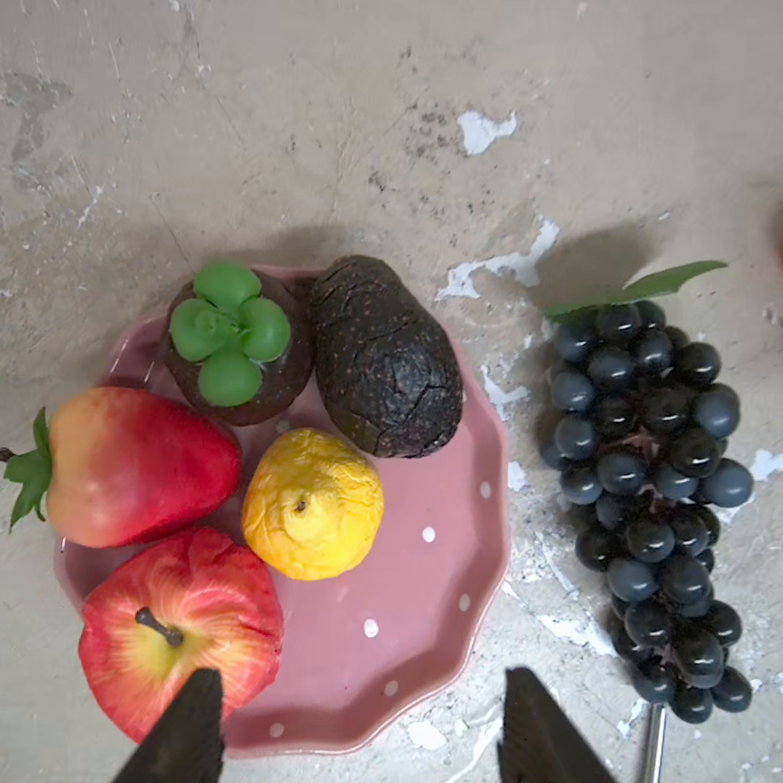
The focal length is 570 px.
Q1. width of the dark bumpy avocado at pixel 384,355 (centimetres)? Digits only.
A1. 5.2

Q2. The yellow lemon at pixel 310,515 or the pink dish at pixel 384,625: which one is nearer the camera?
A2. yellow lemon

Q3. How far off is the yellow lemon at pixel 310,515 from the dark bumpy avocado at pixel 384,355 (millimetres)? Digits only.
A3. 59

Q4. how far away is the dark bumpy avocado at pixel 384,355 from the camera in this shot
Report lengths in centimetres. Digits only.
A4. 20.9

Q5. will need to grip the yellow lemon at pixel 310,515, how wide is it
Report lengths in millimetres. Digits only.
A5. 52

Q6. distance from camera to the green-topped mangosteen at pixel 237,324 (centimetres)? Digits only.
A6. 20.5

